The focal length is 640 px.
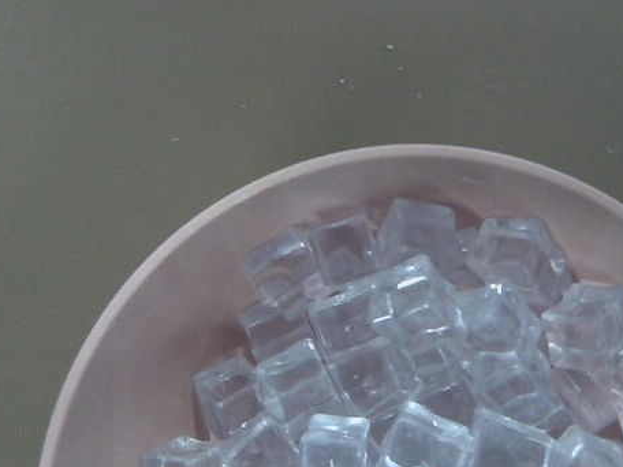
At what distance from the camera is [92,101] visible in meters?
0.278

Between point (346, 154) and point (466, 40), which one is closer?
point (346, 154)

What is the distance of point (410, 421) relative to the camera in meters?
0.200

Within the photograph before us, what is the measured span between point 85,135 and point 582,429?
224 millimetres

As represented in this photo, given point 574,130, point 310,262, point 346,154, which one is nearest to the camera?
point 346,154

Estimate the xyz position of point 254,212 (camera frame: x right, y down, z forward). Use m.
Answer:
(-0.016, -0.006, 0.185)

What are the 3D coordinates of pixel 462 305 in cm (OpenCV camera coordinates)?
(4.8, 2.3, 20.1)

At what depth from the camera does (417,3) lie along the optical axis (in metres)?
0.269

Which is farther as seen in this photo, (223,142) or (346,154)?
(223,142)

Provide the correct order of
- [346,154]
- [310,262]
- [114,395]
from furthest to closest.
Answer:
[310,262] → [114,395] → [346,154]

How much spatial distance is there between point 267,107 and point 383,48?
0.056m

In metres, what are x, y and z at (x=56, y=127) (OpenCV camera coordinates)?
(-0.109, -0.046, 0.279)

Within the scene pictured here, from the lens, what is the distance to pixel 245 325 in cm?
23.4

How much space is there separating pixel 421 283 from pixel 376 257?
0.059ft

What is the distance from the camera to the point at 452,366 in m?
0.206

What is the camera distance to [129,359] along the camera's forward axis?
0.193m

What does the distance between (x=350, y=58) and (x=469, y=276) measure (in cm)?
11.6

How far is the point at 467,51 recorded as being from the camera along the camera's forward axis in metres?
0.267

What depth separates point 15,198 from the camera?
0.279 m

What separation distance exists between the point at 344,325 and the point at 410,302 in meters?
0.024

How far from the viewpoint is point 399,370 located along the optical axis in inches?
8.26

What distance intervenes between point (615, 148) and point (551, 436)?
0.130m

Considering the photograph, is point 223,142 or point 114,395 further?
point 223,142
